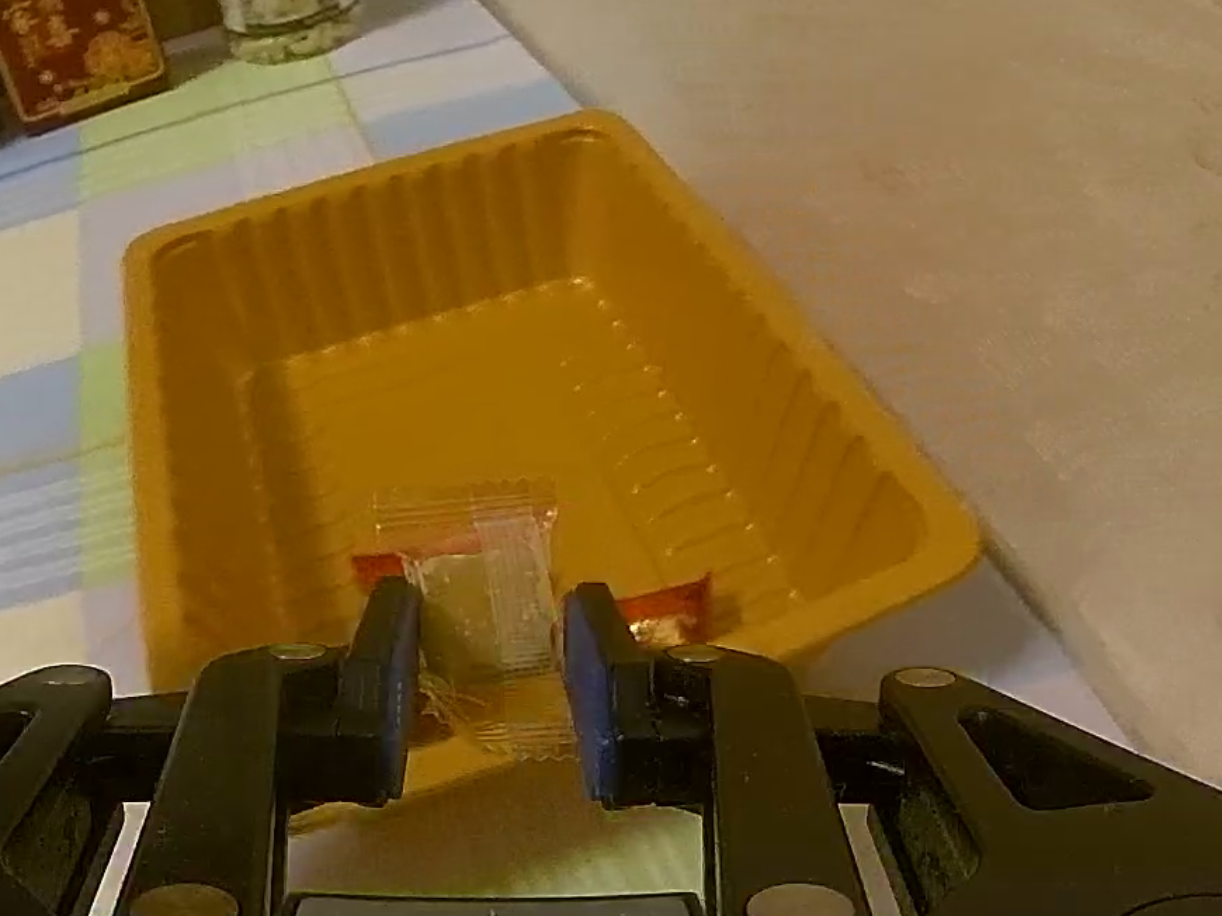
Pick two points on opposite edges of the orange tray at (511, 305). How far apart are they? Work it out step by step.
Real span ≈ 23.1 cm
Edges: (131, 412), (856, 377)
Span in pixels = √((856 - 131)² + (412 - 377)²) = 726 px
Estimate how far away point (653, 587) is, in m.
0.33
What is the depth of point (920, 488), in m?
0.26
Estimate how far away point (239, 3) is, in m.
0.66
